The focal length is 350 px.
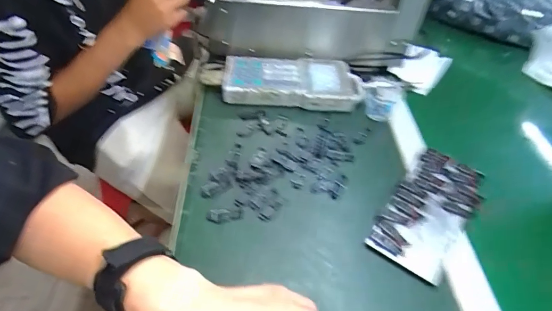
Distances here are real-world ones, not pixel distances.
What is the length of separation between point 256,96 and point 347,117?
0.145 m

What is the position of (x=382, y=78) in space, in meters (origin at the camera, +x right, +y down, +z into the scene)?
(0.188, -0.135, 0.615)

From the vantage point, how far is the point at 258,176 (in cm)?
45.0

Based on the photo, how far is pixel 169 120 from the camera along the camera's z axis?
78.7 centimetres

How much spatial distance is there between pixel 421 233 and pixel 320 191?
0.127m

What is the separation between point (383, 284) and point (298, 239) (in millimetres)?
100

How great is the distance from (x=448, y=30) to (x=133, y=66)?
0.699m

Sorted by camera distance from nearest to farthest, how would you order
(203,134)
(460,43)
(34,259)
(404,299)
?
1. (34,259)
2. (404,299)
3. (203,134)
4. (460,43)

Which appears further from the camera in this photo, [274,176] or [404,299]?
[274,176]

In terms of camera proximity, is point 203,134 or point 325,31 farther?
point 325,31

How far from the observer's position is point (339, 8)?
0.551 meters

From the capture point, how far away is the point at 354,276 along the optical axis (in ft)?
1.219

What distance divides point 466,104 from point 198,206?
76.8cm

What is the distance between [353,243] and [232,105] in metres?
0.280

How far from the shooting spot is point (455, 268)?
15.01 inches

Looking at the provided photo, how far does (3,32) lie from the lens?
526mm

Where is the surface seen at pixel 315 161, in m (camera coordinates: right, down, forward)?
(0.053, 0.008, 0.474)

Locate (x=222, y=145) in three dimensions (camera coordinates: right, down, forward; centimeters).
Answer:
(-7.4, -1.4, 48.7)

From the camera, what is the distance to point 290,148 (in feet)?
1.600

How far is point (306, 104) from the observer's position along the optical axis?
21.31 inches

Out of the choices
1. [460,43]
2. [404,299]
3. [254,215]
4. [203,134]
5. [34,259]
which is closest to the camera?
[34,259]

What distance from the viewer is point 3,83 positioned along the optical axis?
0.571m

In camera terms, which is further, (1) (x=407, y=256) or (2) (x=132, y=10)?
(2) (x=132, y=10)
